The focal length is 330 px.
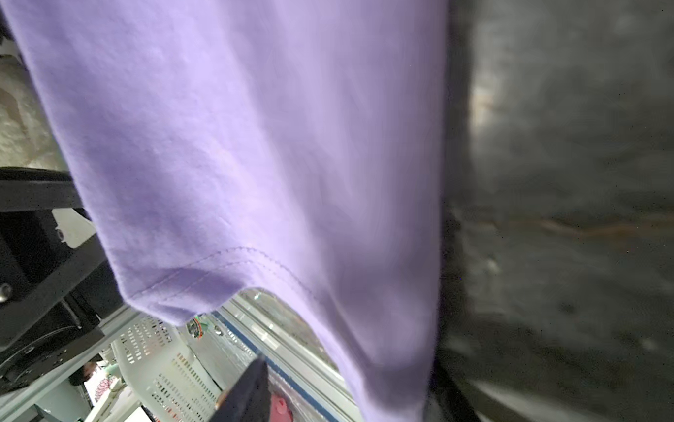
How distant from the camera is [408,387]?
0.289 ft

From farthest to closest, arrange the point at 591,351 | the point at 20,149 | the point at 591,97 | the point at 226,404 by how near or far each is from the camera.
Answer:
the point at 20,149
the point at 226,404
the point at 591,351
the point at 591,97

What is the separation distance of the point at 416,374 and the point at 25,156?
0.345 metres

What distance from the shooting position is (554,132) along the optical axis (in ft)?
0.139

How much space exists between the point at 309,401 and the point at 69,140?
20.8cm

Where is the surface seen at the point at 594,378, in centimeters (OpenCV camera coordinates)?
(4.6, 2.8, 6.0)

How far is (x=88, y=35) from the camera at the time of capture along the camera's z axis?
2.58 inches

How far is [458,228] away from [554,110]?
0.027 meters

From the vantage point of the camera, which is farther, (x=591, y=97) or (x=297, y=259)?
(x=297, y=259)

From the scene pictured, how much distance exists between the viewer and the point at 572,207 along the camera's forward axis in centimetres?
4.6

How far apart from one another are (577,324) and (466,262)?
0.065 ft

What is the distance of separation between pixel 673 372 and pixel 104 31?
0.112 m

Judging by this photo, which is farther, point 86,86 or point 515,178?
point 86,86

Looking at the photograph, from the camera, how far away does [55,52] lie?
0.067 metres

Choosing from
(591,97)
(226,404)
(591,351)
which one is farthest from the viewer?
(226,404)

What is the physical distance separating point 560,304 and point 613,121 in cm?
3.2

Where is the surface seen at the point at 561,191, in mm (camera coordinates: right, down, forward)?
(32, -3, 46)

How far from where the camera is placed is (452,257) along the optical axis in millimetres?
68

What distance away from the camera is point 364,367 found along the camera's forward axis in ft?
0.303

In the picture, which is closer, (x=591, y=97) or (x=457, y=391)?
(x=591, y=97)

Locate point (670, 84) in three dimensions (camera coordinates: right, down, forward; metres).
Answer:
(0.034, -0.012, 0.032)

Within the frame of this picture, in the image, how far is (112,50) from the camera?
0.067 metres

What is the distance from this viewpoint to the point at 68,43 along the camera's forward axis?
6.6 cm
